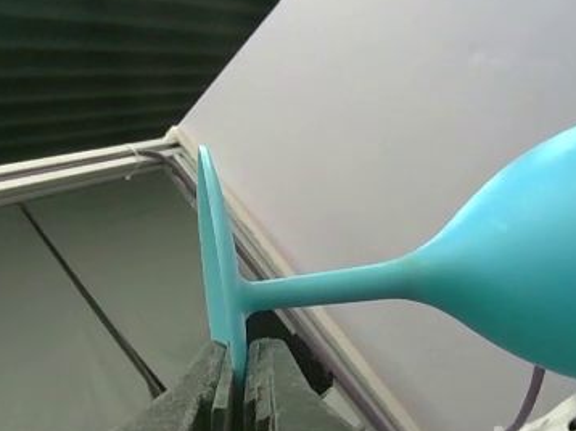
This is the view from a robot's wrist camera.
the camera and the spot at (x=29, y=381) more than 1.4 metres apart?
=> yes
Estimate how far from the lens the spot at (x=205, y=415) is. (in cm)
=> about 9.4 centimetres
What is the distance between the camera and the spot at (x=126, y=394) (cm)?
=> about 296.1 centimetres
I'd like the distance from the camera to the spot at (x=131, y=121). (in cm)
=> about 342.0 centimetres
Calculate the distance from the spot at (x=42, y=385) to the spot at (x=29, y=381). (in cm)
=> about 6.0 centimetres
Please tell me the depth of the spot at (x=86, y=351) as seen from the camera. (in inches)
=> about 116.2 inches
